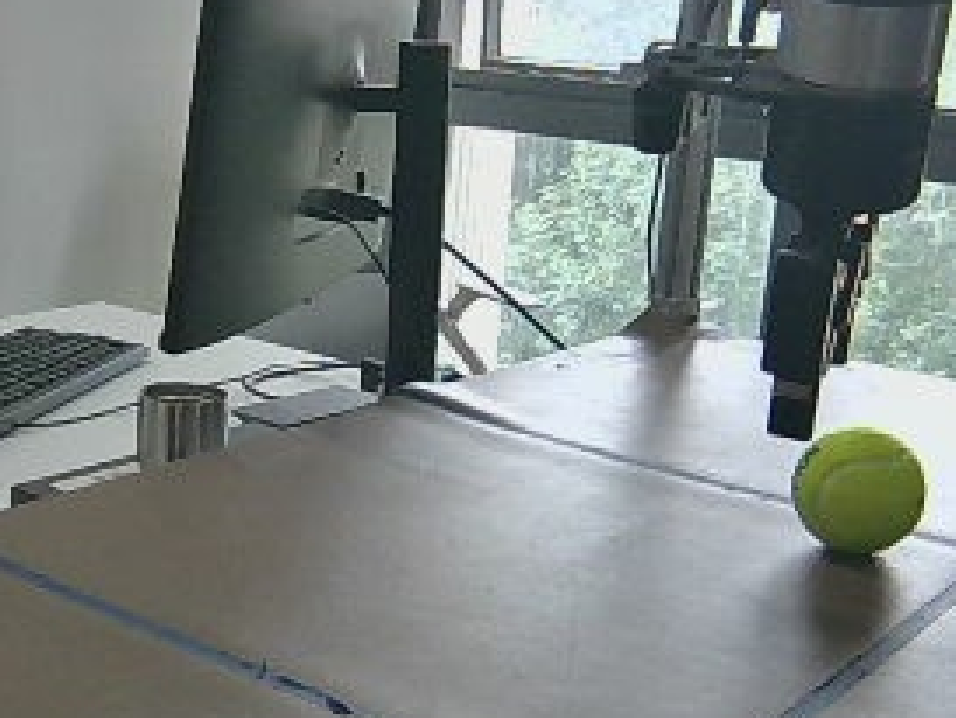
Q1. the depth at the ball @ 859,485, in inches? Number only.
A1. 32.9

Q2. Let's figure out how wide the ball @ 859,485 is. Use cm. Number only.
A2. 6.3

